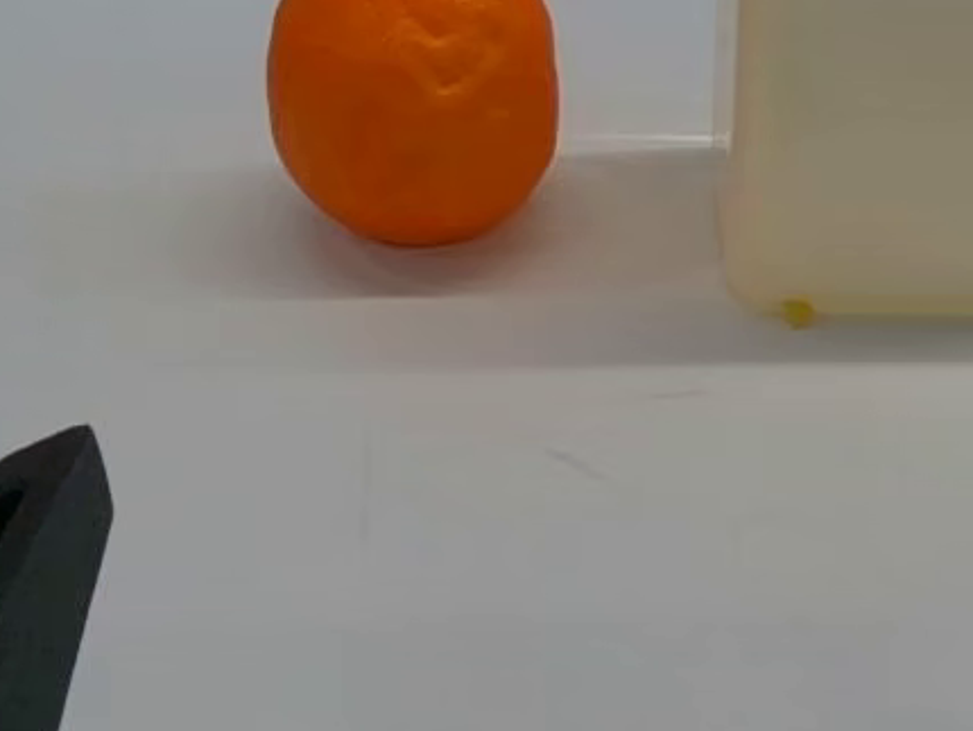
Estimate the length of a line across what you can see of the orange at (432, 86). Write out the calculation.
Actual size ≈ 7.1 cm
Edge pixels: (268, 86), (557, 86)
Apparent size = 557 - 268 = 289 px
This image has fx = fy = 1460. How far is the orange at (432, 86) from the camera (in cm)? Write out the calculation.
Depth = focal length * actual size / apparent size = 1460 * 7.1 / 289 = 35.9 cm
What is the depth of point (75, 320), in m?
0.363
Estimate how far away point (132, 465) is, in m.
0.319
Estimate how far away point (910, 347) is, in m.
0.349
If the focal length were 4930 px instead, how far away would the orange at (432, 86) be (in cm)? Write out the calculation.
Depth = focal length * actual size / apparent size = 4930 * 7.1 / 289 = 121.1 cm
